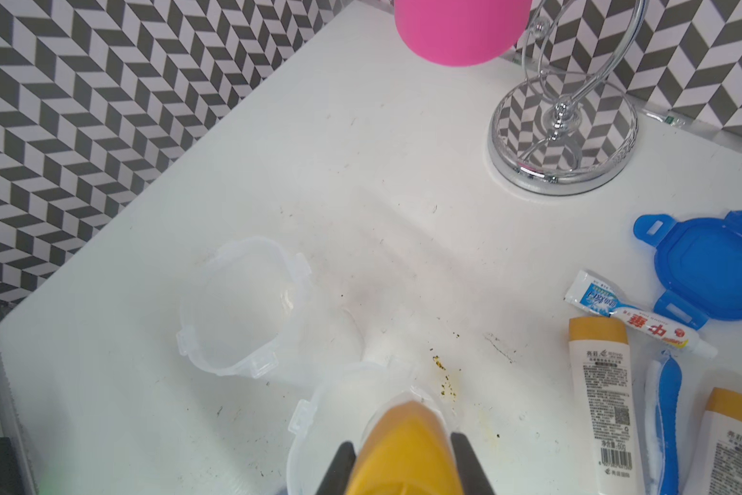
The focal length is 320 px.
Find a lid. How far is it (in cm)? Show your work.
Position in the image: (719, 265)
Edges: (718, 218), (723, 319)
Apparent size = sqrt((723 - 718)^2 + (319 - 218)^2) = 101 px
Actual size ≈ 8.6 cm
Depth = focal length * actual size / apparent size = 320 * 8.6 / 101 = 27.2 cm
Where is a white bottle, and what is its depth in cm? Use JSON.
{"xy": [610, 473], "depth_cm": 21.8}
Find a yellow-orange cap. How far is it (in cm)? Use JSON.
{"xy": [587, 327], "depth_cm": 25.7}
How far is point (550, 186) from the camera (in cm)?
31.8
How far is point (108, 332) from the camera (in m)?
0.383
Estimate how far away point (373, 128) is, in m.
0.422
